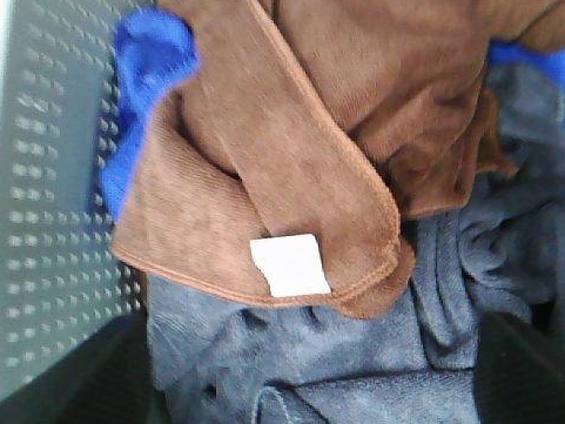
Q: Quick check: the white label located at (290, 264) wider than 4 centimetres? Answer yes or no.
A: no
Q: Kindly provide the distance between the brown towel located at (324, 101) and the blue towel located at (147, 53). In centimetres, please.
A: 12.9 centimetres
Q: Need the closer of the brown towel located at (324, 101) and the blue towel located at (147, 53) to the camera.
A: the brown towel
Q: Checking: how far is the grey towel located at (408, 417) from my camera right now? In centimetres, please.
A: 25.6 centimetres
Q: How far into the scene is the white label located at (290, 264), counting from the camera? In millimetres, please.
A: 245 millimetres
